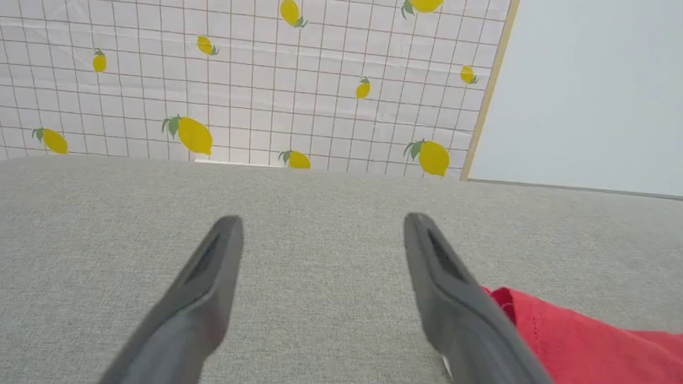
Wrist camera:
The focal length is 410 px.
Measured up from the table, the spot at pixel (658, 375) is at three centimetres.
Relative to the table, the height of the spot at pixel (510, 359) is sixteen centimetres.
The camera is twenty-one centimetres above the table.
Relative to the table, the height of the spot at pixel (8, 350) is zero centimetres.
